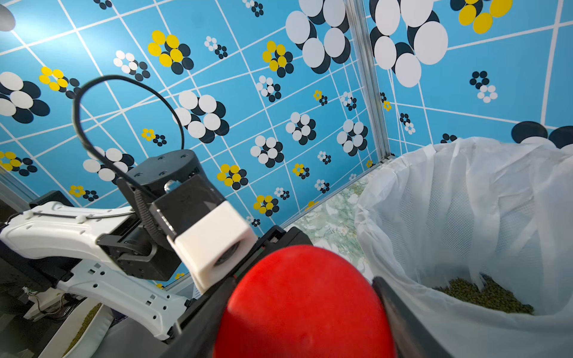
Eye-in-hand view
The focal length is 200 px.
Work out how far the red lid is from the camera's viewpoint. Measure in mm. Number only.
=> 71
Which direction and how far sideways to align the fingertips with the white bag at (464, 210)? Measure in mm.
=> 269 right
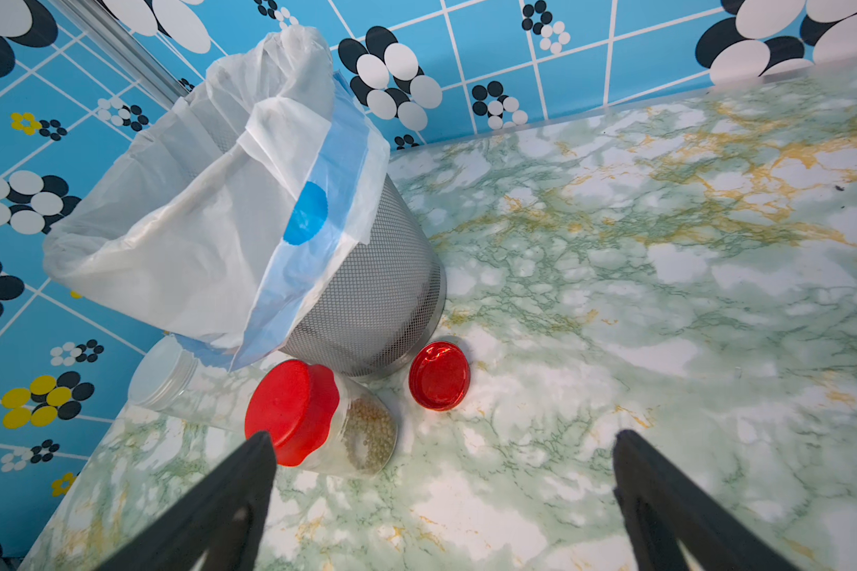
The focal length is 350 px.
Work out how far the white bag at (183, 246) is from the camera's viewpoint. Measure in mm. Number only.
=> 197
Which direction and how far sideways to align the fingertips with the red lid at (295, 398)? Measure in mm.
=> 108 left
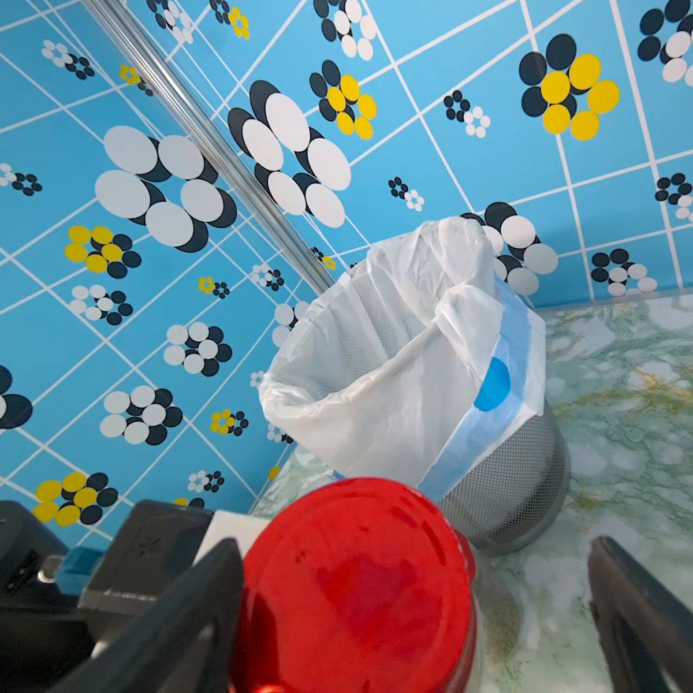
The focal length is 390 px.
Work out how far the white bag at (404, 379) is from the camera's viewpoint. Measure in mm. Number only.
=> 261
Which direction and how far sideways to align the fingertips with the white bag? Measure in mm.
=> 2 left
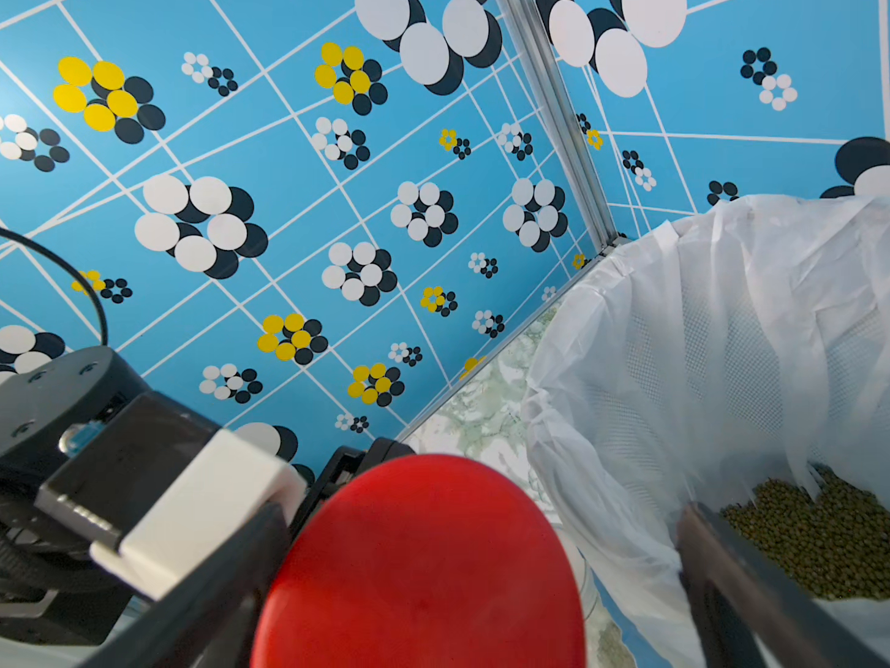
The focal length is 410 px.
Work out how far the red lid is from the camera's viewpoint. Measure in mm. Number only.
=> 84
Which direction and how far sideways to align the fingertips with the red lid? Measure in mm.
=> 10 left
